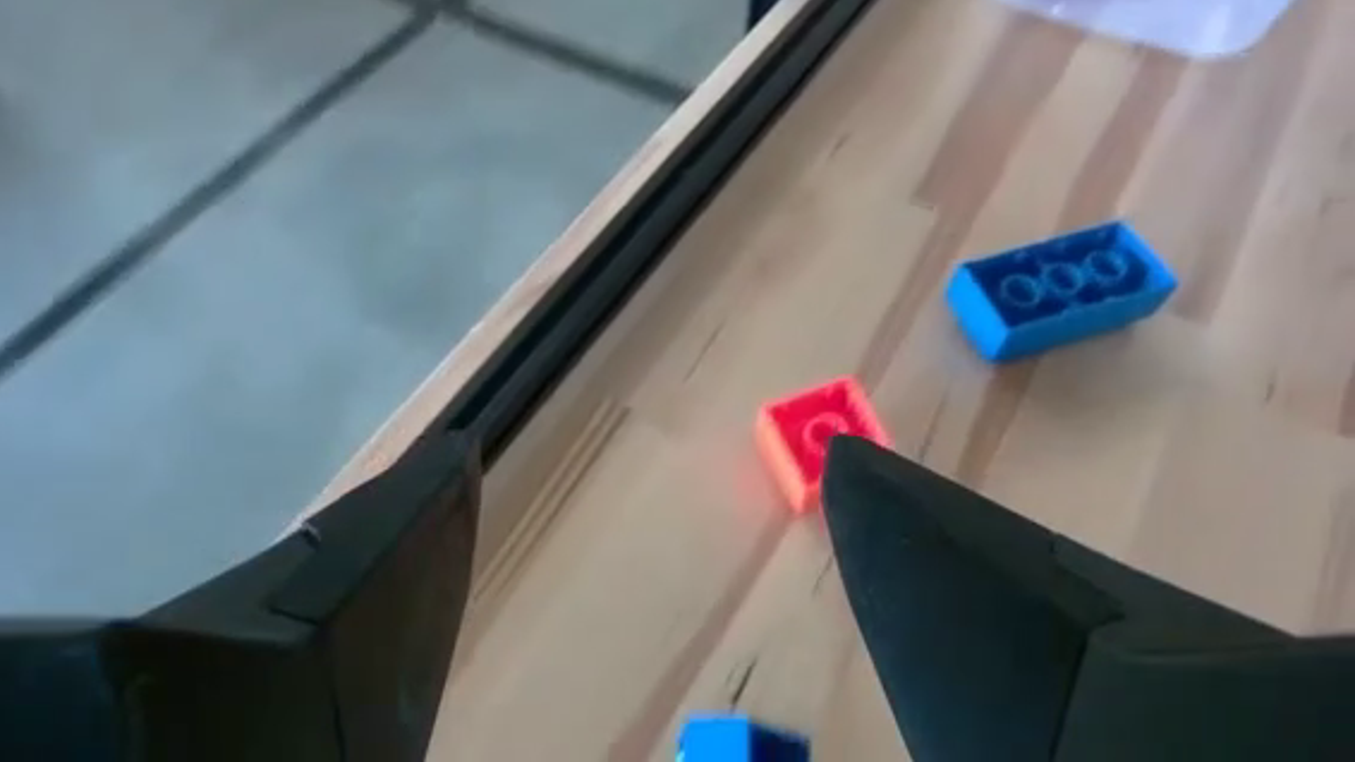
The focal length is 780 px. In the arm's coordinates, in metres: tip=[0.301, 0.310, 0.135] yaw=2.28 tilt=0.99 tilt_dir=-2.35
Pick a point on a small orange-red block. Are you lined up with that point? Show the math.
Small orange-red block: at (824, 413)
Going straight down, the gripper lands at: (693, 693)
Offset right in the image ≈ 0.048 m
Offset up in the image ≈ 0.077 m
Image right, in the arm's axes = (cos(yaw), sin(yaw)) = (cos(2.28), sin(2.28)) = (-0.651, 0.759)
Image up, in the arm's axes = (-sin(yaw), cos(yaw)) = (-0.759, -0.651)
Move = offset right × image right + offset up × image up = 0.048 × (-0.651, 0.759) + 0.077 × (-0.759, -0.651) = (-0.090, -0.014) m
Goal = tip + move = (0.301, 0.310) + (-0.090, -0.014) = (0.211, 0.296) m
Length of the move = √((-0.090)² + (-0.014)²) = 0.091 m
Lined up (within 0.02 m)? 0.091 ≥ 0.02, so no
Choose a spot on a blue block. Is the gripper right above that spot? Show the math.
Blue block: at (1054, 293)
Going straight down, the gripper lands at: (693, 693)
Offset right in the image ≈ 0.131 m
Offset up in the image ≈ 0.118 m
Image right, in the arm's axes = (cos(yaw), sin(yaw)) = (cos(2.28), sin(2.28)) = (-0.651, 0.759)
Image up, in the arm's axes = (-sin(yaw), cos(yaw)) = (-0.759, -0.651)
Move = offset right × image right + offset up × image up = 0.131 × (-0.651, 0.759) + 0.118 × (-0.759, -0.651) = (-0.175, 0.023) m
Goal = tip + move = (0.301, 0.310) + (-0.175, 0.023) = (0.126, 0.333) m
Length of the move = √((-0.175)² + 0.023²) = 0.177 m
Lined up (within 0.02 m)? 0.177 ≥ 0.02, so no
